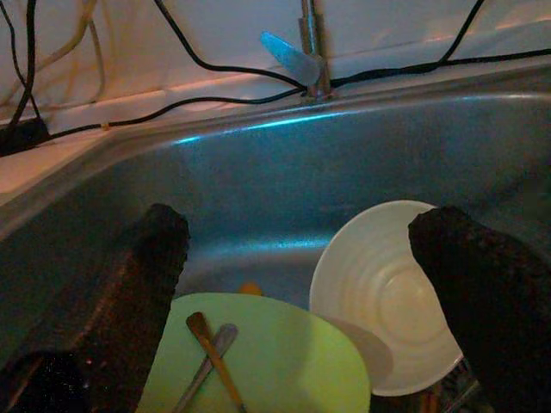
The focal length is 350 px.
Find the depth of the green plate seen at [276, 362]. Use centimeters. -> Roughly 29.6 cm.
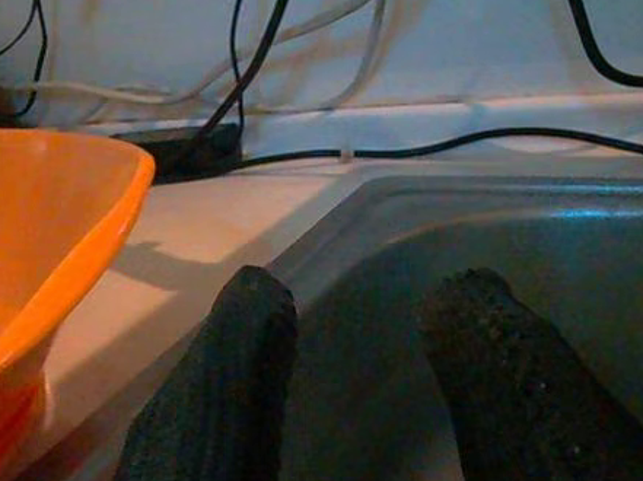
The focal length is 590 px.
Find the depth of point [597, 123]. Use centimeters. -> Roughly 37.6 cm.
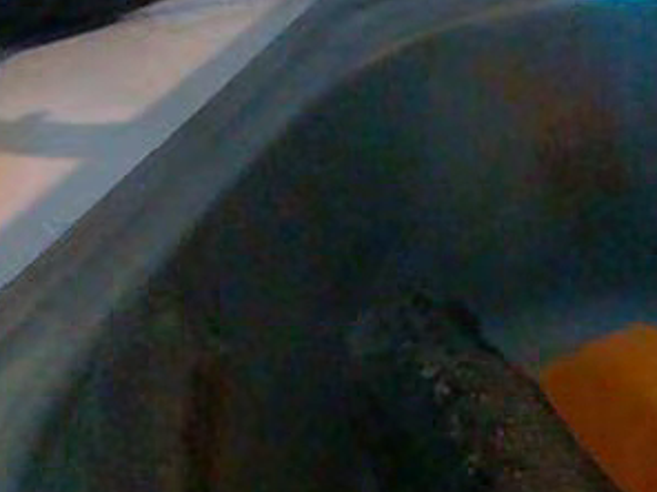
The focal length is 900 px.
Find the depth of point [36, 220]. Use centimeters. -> Roughly 27.7 cm.
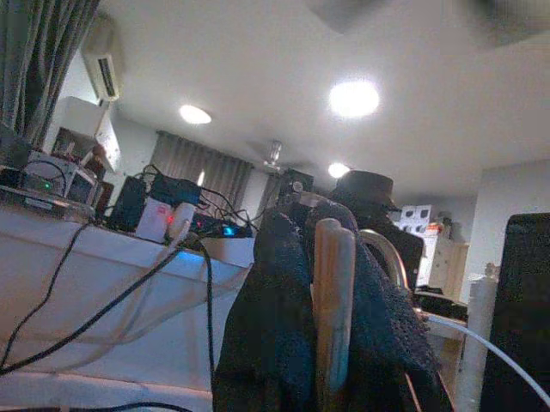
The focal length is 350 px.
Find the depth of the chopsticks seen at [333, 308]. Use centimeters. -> Roughly 6.0 cm.
